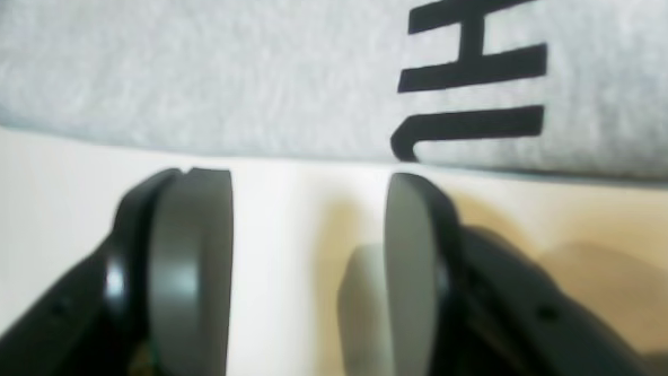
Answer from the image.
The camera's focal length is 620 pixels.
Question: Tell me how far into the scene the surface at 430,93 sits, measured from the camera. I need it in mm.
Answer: 156 mm

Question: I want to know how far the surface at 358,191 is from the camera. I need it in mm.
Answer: 170 mm

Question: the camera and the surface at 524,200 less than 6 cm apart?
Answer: Nope

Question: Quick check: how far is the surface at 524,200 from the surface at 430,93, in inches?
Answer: 1.4 in

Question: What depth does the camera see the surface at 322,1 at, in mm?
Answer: 182 mm

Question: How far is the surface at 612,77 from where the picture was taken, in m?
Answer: 0.128 m

